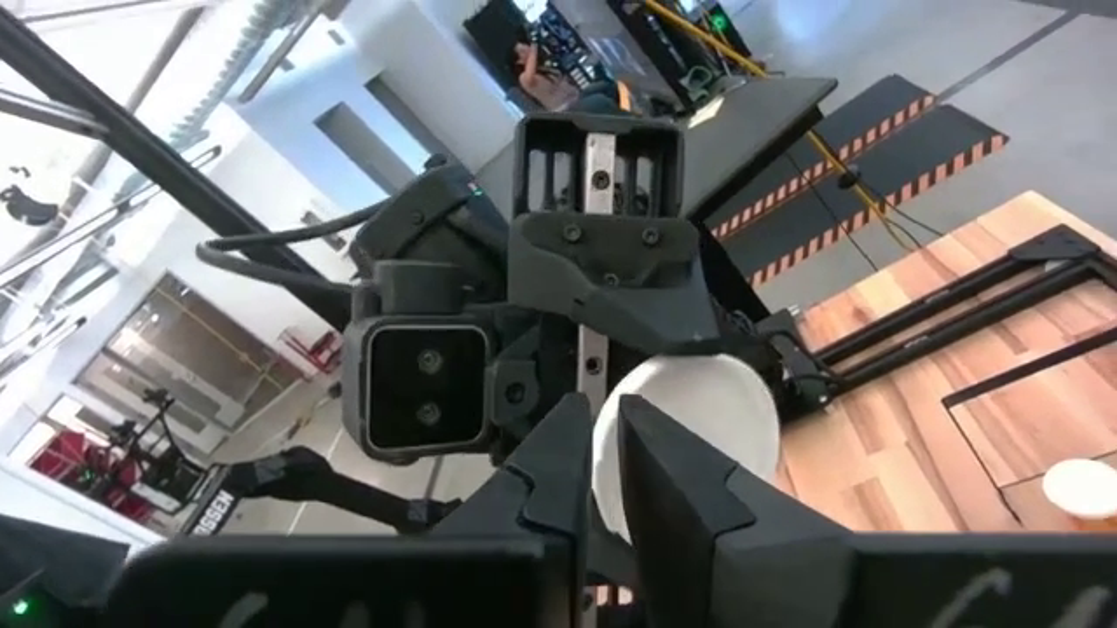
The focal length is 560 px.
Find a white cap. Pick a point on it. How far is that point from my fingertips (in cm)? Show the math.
Where the fingertips would meet: at (608, 414), depth: about 10.9 cm
White cap: at (1079, 480), depth: about 41.5 cm
Forward = object depth - fingertip depth = 41.5 - 10.9 = 30.6 cm
Right of the fingertips: about 38.1 cm
Down from the fingertips: about 10.3 cm
Total distance = sqrt(forward^2 + right^2 + down^2) = sqrt(30.6^2 + 38.1^2 + 10.3^2) = 49.9 cm
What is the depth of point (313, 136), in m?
4.248
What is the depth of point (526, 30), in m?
4.067
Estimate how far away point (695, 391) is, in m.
0.151
